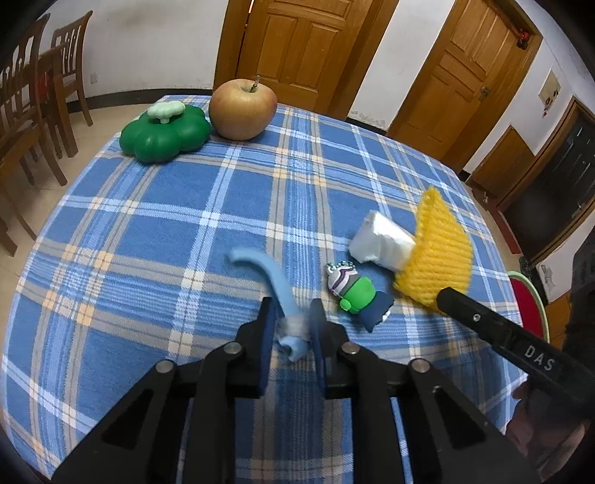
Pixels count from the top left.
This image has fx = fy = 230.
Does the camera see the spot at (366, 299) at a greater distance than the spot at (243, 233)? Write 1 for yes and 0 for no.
0

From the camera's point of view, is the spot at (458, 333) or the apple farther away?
the apple

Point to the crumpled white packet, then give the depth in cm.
(383, 242), 14.5 cm

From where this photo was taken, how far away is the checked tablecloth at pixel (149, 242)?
12.8 cm

